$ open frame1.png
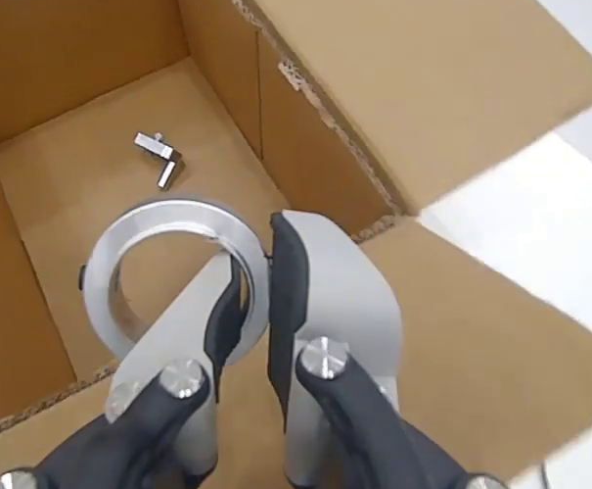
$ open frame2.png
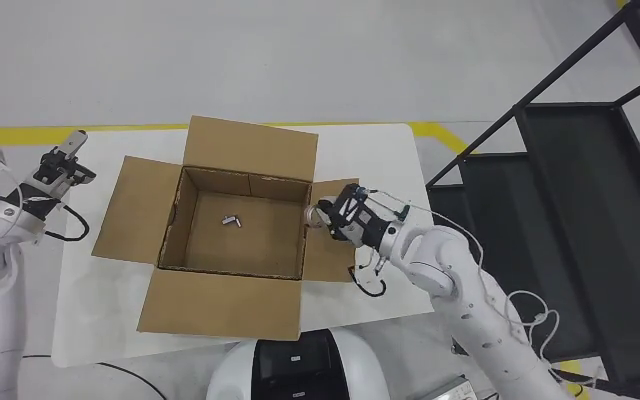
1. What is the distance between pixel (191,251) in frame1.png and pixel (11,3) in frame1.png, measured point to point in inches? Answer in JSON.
{"estimate_in": 9.1}
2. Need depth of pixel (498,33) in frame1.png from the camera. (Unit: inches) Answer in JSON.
{"estimate_in": 9.8}
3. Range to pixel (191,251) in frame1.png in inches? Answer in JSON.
{"estimate_in": 15.2}
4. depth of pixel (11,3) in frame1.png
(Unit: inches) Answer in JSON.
{"estimate_in": 13.0}
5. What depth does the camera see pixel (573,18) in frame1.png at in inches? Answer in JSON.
{"estimate_in": 56.0}
